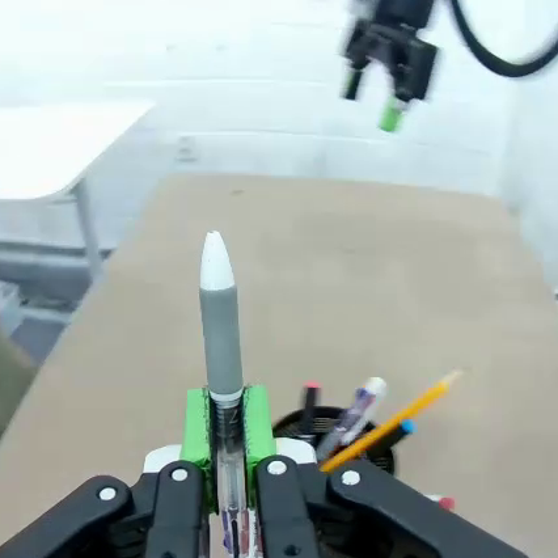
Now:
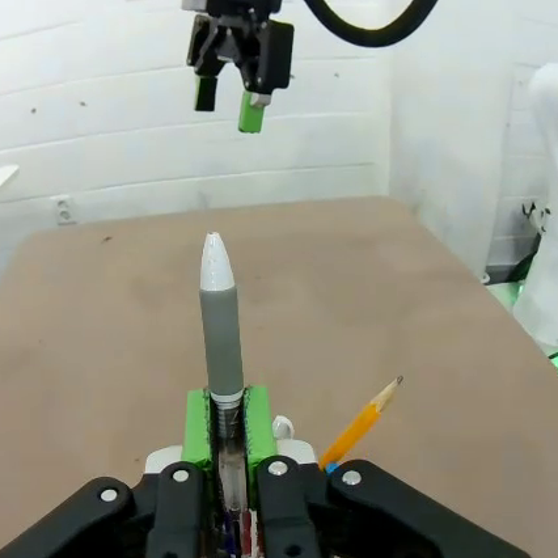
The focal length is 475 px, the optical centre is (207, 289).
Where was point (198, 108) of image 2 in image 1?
[342, 97]
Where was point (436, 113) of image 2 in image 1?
[555, 117]
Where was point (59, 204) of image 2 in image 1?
[183, 141]
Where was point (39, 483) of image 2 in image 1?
[158, 398]
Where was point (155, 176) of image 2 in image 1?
[277, 128]
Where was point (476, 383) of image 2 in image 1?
[526, 388]
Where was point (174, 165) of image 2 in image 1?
[297, 122]
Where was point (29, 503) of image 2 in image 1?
[147, 413]
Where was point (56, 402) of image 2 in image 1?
[179, 333]
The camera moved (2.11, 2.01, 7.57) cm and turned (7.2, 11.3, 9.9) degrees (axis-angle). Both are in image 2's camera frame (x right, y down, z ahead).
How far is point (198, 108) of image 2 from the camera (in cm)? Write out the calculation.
In image 1: (342, 97)
Lens distortion: too large to triangulate
Estimated depth ≈ 47.9 cm
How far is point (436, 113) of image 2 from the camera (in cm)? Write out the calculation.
In image 1: (555, 117)
Lens distortion: too large to triangulate
Estimated depth ≈ 143.8 cm
